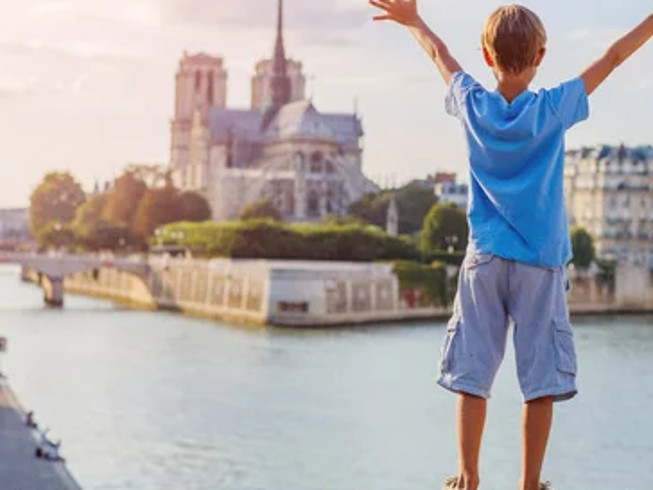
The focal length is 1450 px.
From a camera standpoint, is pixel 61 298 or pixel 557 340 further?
pixel 61 298

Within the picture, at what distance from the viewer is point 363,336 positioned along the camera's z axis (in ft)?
199

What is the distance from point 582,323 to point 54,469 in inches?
2156

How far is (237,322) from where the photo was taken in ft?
226

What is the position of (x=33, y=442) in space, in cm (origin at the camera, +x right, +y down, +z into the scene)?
(-512, 344, 2553)

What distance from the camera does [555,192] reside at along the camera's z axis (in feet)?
14.6

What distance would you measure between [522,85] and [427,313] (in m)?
69.4

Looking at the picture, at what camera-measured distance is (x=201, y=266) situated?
78.3 metres

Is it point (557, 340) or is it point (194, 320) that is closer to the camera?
point (557, 340)

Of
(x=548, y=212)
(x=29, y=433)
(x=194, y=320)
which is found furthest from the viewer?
(x=194, y=320)

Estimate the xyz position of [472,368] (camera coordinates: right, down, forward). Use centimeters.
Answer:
(45, 38, 449)

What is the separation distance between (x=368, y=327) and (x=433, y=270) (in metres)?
8.67

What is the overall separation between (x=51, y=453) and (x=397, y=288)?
49.5 m

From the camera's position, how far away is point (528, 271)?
14.5 feet

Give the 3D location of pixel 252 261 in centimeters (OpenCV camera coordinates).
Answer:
(-384, 83, 7511)

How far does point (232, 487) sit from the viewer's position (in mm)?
24368

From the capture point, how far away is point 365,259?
7882 centimetres

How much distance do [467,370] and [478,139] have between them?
72 centimetres

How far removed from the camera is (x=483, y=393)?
4.50m

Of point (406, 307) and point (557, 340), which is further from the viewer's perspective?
point (406, 307)

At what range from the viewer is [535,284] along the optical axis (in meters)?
4.43

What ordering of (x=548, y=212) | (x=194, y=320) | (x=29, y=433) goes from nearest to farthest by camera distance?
1. (x=548, y=212)
2. (x=29, y=433)
3. (x=194, y=320)

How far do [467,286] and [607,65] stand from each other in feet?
2.72
